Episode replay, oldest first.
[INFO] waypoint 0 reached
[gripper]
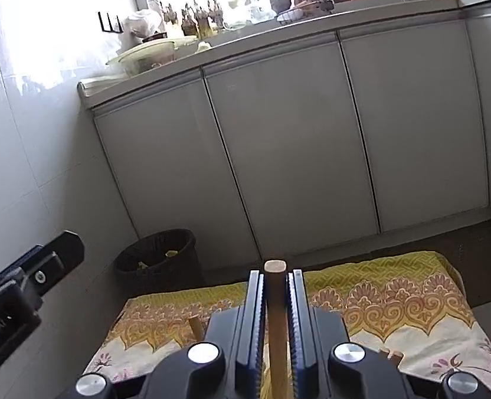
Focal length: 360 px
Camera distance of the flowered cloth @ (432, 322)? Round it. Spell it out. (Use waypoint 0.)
forty-three centimetres

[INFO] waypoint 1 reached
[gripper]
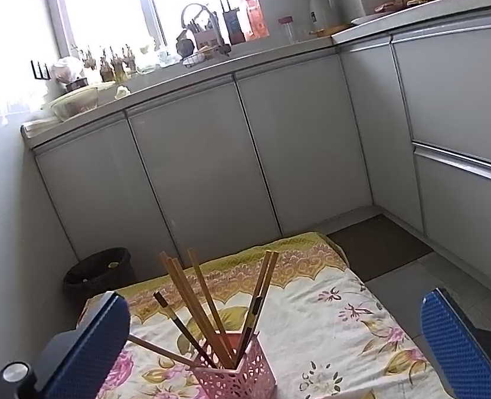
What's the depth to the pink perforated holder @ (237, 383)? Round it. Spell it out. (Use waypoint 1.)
forty centimetres

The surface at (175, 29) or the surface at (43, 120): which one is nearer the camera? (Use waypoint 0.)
the surface at (43, 120)

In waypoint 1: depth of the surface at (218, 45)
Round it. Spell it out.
one hundred sixty-three centimetres

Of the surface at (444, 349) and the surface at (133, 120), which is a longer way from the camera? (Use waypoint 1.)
the surface at (133, 120)

